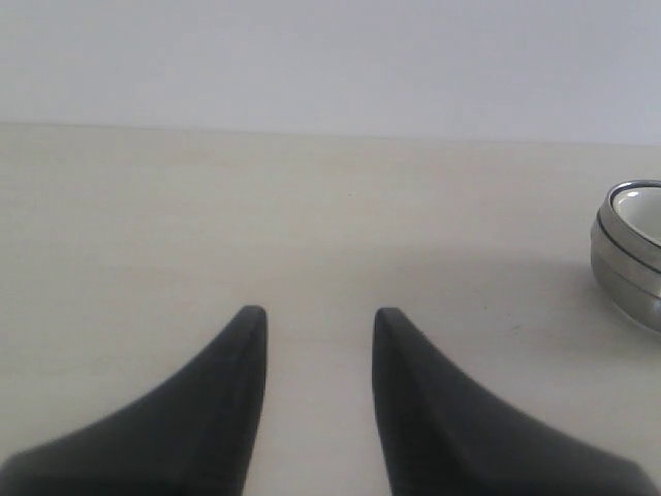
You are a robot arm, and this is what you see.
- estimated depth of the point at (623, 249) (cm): 37.1
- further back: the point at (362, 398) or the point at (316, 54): point at (316, 54)
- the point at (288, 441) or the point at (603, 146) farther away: point at (603, 146)
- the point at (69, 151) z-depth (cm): 61.0
